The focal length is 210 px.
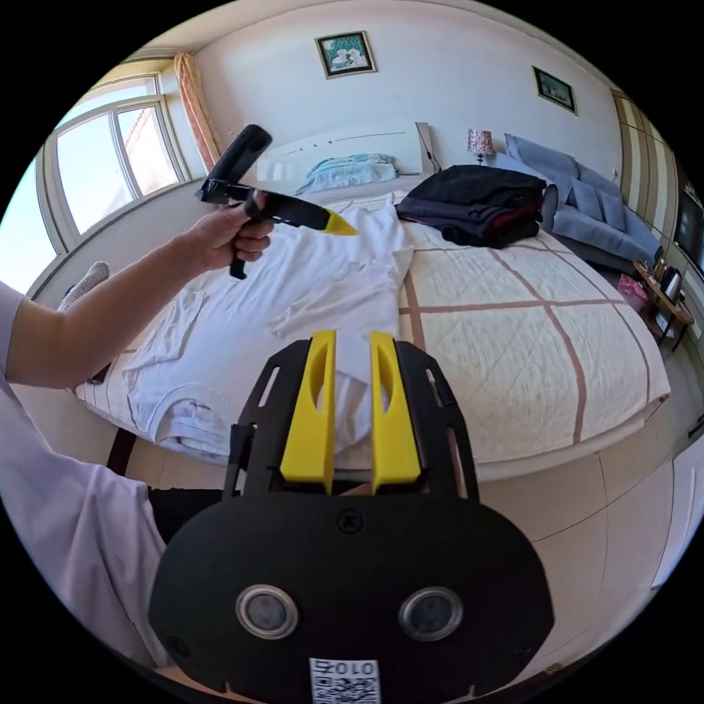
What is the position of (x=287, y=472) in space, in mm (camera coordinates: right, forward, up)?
(-20, 59, -37)

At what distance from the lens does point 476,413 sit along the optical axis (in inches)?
7.75

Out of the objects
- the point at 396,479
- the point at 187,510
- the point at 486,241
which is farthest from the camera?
the point at 486,241

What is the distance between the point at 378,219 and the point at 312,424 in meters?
0.659

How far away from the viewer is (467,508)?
43 mm

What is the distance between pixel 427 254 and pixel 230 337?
40.7 cm

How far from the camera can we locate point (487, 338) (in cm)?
23.3

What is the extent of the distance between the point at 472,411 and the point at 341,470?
161mm

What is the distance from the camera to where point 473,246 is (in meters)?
0.405

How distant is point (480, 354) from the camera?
0.223 m

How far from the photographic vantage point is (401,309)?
0.296 m

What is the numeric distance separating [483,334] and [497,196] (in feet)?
1.281

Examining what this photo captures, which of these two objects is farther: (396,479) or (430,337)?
(430,337)

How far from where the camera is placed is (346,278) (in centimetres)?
36.6

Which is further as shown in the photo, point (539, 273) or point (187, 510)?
point (539, 273)

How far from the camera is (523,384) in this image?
0.624 ft

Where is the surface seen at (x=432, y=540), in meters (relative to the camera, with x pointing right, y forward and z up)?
(0.020, 0.038, -0.046)

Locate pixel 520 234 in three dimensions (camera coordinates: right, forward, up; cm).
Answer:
(40.8, 38.3, 29.4)

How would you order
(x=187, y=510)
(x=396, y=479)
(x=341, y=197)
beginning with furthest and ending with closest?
(x=341, y=197)
(x=187, y=510)
(x=396, y=479)

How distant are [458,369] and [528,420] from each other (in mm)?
101

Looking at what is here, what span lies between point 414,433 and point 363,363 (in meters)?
0.168

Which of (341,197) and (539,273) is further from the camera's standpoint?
(341,197)

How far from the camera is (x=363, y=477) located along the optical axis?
0.224 meters
